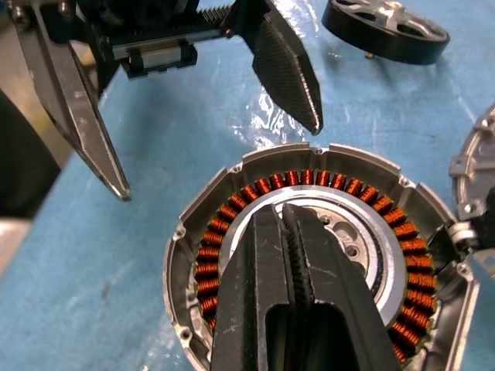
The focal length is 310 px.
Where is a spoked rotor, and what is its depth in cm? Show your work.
Pixel: (384, 28)
Edges: (324, 13), (446, 44)
Span in the image = sqrt((446 - 324)**2 + (44 - 13)**2) = 126 px
Real span ~ 8.2 cm
Depth = focal length * real span / span in the image = 310 * 8.2 / 126 = 20.2 cm
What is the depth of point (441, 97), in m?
0.20
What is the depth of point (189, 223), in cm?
11.2
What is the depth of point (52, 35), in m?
0.11
